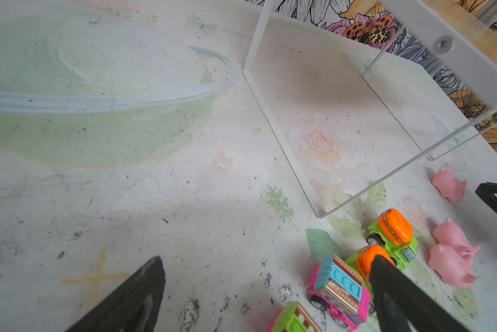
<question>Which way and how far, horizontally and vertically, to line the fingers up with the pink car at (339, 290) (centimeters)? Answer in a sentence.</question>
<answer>That's 5.1 centimeters right and 6.1 centimeters down.</answer>
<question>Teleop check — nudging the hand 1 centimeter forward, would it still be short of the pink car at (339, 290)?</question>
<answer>yes</answer>
